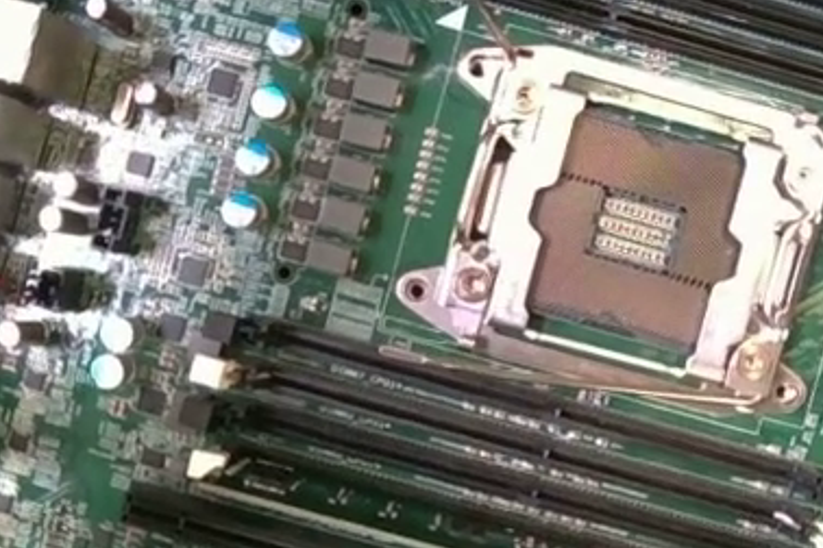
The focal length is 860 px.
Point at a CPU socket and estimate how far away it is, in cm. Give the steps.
Pixel: (641, 214)
Endpoints: (468, 188), (801, 282)
Span in pixels = √((801 − 468)² + (282 − 188)²) = 346 px
Actual span ≈ 8.3 cm
Depth = focal length × actual span ÷ span in pixels = 860 × 8.3 ÷ 346 = 20.6 cm
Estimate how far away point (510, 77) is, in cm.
20.6
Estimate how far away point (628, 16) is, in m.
0.205
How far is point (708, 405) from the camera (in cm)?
20.8
